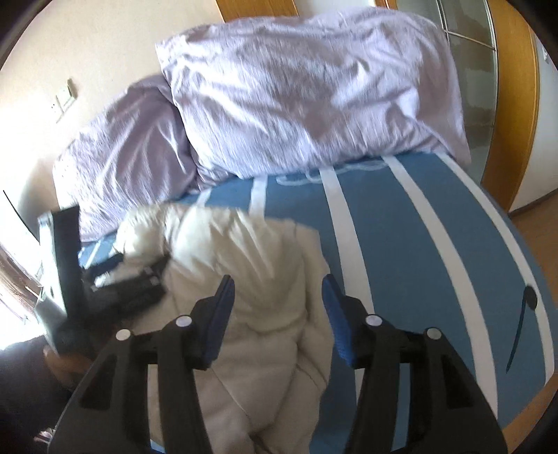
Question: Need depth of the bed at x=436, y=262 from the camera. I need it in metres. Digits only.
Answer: 0.205

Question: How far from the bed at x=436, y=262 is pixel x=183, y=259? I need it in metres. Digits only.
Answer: 0.279

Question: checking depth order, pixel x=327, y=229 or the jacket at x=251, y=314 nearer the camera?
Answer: jacket at x=251, y=314

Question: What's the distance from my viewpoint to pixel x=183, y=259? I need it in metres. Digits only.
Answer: 0.181

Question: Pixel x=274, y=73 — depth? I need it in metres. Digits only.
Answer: 0.281

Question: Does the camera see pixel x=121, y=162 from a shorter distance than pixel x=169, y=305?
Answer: no

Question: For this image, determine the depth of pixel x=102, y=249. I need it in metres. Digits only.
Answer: 0.452

